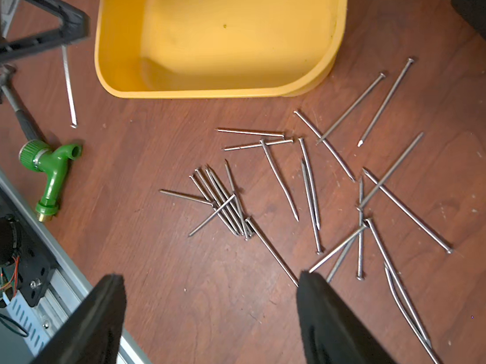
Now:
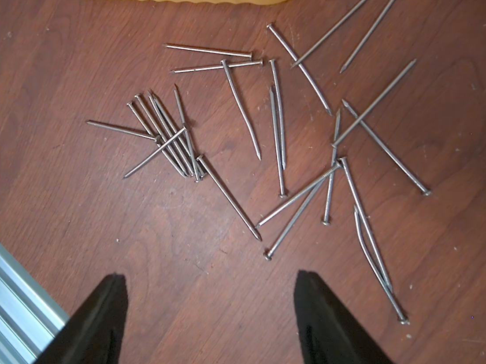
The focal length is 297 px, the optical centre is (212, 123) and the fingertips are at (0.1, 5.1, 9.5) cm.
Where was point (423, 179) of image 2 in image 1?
[445, 238]
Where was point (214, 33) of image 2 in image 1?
[253, 118]
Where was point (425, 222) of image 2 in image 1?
[454, 278]
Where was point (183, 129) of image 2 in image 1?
[234, 196]
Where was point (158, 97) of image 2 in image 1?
[213, 170]
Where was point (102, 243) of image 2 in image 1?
[173, 292]
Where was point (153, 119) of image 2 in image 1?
[210, 188]
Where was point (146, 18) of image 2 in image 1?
[201, 109]
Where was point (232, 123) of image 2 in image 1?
[272, 190]
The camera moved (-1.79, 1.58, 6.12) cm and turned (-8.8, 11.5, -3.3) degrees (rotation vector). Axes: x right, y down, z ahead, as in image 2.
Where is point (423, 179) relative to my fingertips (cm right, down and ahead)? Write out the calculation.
Same point in image 1: (445, 238)
Lens distortion: small
With the camera's turn undone = (445, 238) rotated by (8.8, -11.5, 3.3) degrees = (349, 187)
Disparity in x = 349 - 423 = -74 px
Pixels from centre = 349 - 212 = 137 px
Depth = (focal length × move right - pixels from centre × move ahead) / disparity = (297 × (-1.79) - 137 × 6.12) / (-74) = (-531.63 - 838.44) / (-74) = -1370.07 / (-74) = 18.5 cm
Right of the camera ≈ 13.2 cm
Down from the camera ≈ 3.3 cm
Offset = (right, down, depth) - fingertips = (13.2, 3.3, 18.5) - (0.1, 5.1, 9.5) = (13.1, -1.8, 9.0) cm
Between the fingers? no
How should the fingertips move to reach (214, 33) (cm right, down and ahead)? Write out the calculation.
Same point in image 1: (253, 118)
Lens distortion: small, but non-square pixels can throw off triangulation
Estimated depth ≈ 22.5 cm
Right of the camera ≈ 0.2 cm
Down from the camera ≈ -6.4 cm
Offset = (right, down, depth) - fingertips = (0.2, -6.4, 22.5) - (0.1, 5.1, 9.5) = (0.1, -11.5, 13.0) cm
Between the fingers? no
